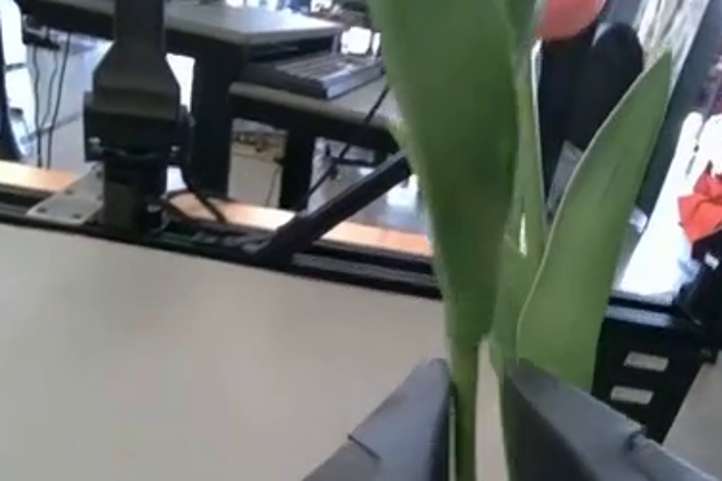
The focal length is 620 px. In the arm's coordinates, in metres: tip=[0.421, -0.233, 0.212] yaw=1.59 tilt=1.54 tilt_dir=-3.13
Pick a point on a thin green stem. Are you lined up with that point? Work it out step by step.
Thin green stem: pixel (464, 351)
Going straight down, the gripper lands at: (474, 395)
Gap right in the image ≈ -0.004 m
Gap up in the image ≈ -0.001 m
Image right, in the arm's axes = (cos(yaw), sin(yaw)) = (cos(1.59), sin(1.59)) = (-0.019, 1.000)
Image up, in the arm's axes = (-sin(yaw), cos(yaw)) = (-1.000, -0.019)
Move = gap right · image right + gap up · image up = -0.004 · (-0.019, 1.000) + (-0.001) · (-1.000, -0.019) = (0.001, -0.004) m
New position = tip + move = (0.421, -0.233) + (0.001, -0.004) = (0.422, -0.237) m
Length of the move = √(0.001² + (-0.004)²) = 0.004 m
Lined up (within 0.02 m)? 0.004 < 0.02, so yes
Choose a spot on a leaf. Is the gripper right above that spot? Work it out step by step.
Leaf: pixel (571, 290)
Going straight down, the gripper lands at: (474, 395)
Gap right in the image ≈ 0.020 m
Gap up in the image ≈ 0.027 m
Image right, in the arm's axes = (cos(yaw), sin(yaw)) = (cos(1.59), sin(1.59)) = (-0.019, 1.000)
Image up, in the arm's axes = (-sin(yaw), cos(yaw)) = (-1.000, -0.019)
Move = gap right · image right + gap up · image up = 0.020 · (-0.019, 1.000) + 0.027 · (-1.000, -0.019) = (-0.027, 0.019) m
New position = tip + move = (0.421, -0.233) + (-0.027, 0.019) = (0.394, -0.214) m
Length of the move = √((-0.027)² + 0.019²) = 0.033 m
Lined up (within 0.02 m)? 0.033 ≥ 0.02, so no
